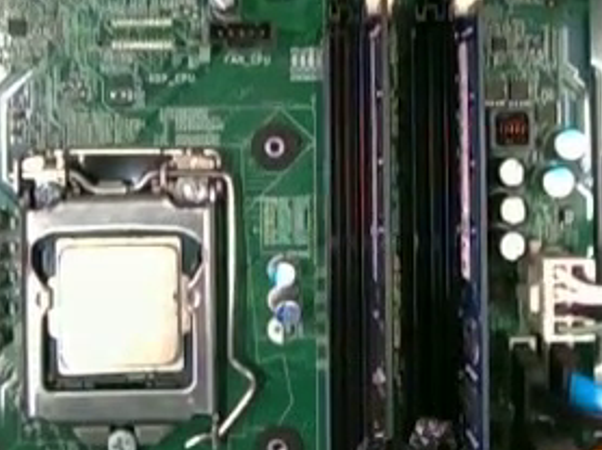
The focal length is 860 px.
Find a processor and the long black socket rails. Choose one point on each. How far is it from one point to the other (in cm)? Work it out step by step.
Processor: pixel (120, 310), depth ≈ 20.6 cm
Long black socket rails: pixel (421, 217), depth ≈ 20.8 cm
Offset in the image plane ≈ 7.6 cm
Depth offset = 20.8 - 20.6 = 0.2 cm
Straight-line distance = √(offset in the image plane² + depth offset²) = √(7.6² + 0.2²) = 7.6 cm
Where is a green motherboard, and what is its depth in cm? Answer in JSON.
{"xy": [133, 42], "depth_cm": 21.4}
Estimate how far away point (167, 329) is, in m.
0.207
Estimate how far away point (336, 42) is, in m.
0.213
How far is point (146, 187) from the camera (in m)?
0.210
